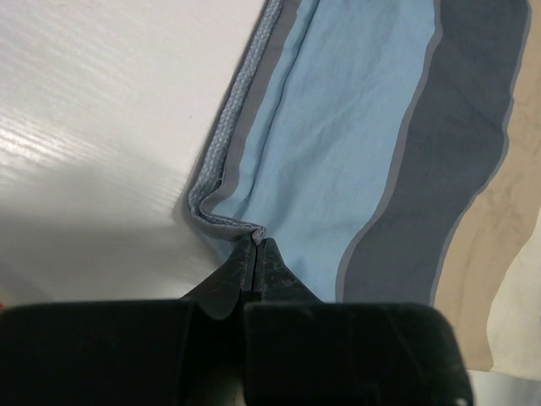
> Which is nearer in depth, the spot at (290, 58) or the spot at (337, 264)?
The spot at (290, 58).
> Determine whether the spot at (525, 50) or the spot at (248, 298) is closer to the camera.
The spot at (248, 298).
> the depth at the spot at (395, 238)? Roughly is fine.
24 cm.
